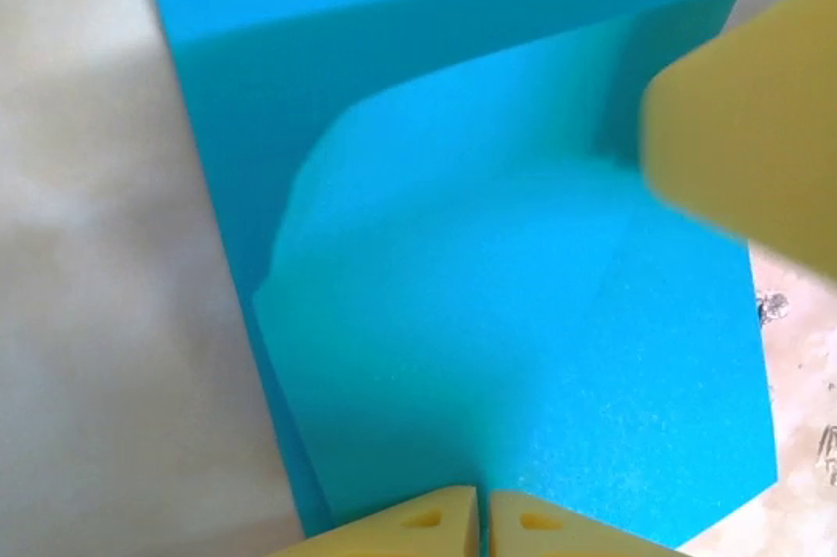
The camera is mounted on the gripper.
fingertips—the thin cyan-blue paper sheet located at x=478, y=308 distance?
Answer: 3.2 cm
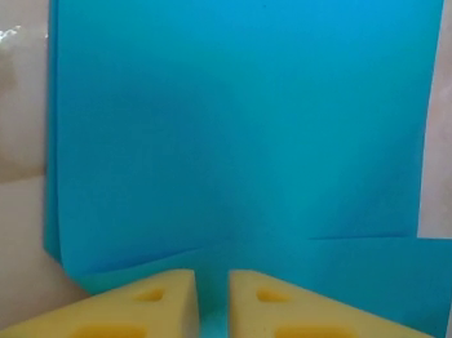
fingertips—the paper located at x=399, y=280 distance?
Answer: 6.3 cm
